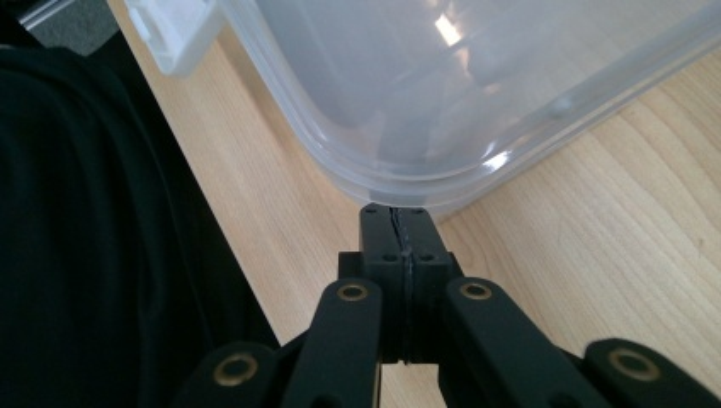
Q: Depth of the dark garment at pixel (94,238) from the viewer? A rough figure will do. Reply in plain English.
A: The dark garment at pixel (94,238) appears at a camera distance of 22 cm.
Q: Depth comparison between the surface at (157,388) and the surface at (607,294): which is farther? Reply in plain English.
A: As for the surface at (157,388) and the surface at (607,294), the farther away is the surface at (157,388).
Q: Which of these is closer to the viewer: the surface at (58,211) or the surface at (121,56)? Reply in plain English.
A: Between the surface at (58,211) and the surface at (121,56), the lens is nearest to the surface at (58,211).
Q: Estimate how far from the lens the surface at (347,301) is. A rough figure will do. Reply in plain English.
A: The surface at (347,301) is at a depth of 7 cm.
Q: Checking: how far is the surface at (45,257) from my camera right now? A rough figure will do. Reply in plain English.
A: Measured from the camera, the surface at (45,257) is 20 cm away.
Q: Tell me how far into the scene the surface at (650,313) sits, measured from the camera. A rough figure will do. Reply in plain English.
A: The depth at the surface at (650,313) is 18 cm.
